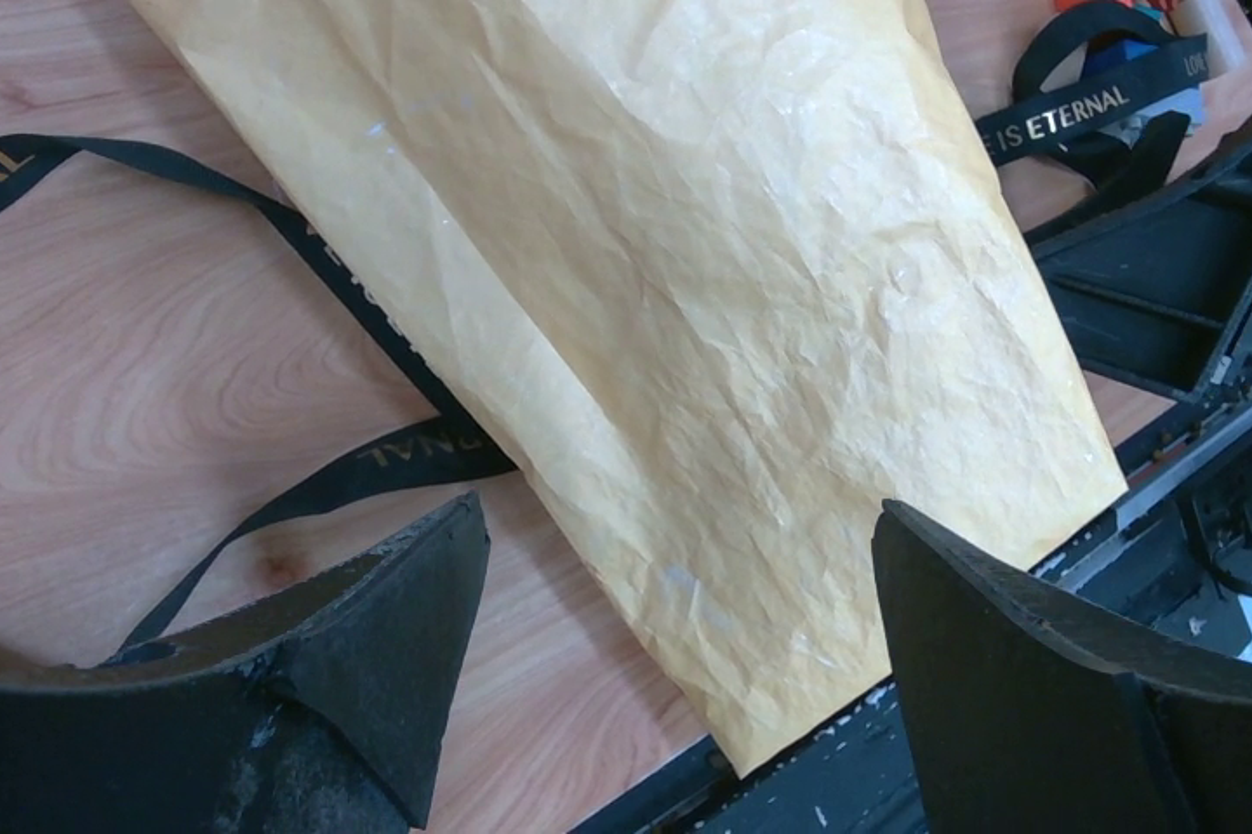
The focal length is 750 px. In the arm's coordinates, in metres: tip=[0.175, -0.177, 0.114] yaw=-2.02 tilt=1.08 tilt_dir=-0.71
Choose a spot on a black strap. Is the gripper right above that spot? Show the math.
Black strap: pixel (440, 450)
Where the gripper would land: (563, 515)
Error right in the image ≈ -0.031 m
Error up in the image ≈ 0.020 m
Image right, in the arm's axes = (cos(yaw), sin(yaw)) = (cos(-2.02), sin(-2.02)) = (-0.434, -0.901)
Image up, in the arm's axes = (-sin(yaw), cos(yaw)) = (0.901, -0.434)
Move = error right * image right + error up * image up = -0.031 * (-0.434, -0.901) + 0.020 * (0.901, -0.434) = (0.031, 0.019) m
Target = tip + move = (0.175, -0.177) + (0.031, 0.019) = (0.206, -0.158) m
Distance to move = sqrt(0.031^2 + 0.019^2) = 0.036 m
Lined up (within 0.02 m)? 0.036 >= 0.02, so no
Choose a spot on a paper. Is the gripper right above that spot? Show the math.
Paper: pixel (654, 204)
Where the gripper would land: (563, 515)
Error right in the image ≈ 0.005 m
Error up in the image ≈ 0.076 m
Image right, in the arm's axes = (cos(yaw), sin(yaw)) = (cos(-2.02), sin(-2.02)) = (-0.434, -0.901)
Image up, in the arm's axes = (-sin(yaw), cos(yaw)) = (0.901, -0.434)
Move = error right * image right + error up * image up = 0.005 * (-0.434, -0.901) + 0.076 * (0.901, -0.434) = (0.066, -0.037) m
Target = tip + move = (0.175, -0.177) + (0.066, -0.037) = (0.241, -0.214) m
Distance to move = sqrt(0.066^2 + (-0.037)^2) = 0.076 m
Lined up (within 0.02 m)? 0.076 >= 0.02, so no
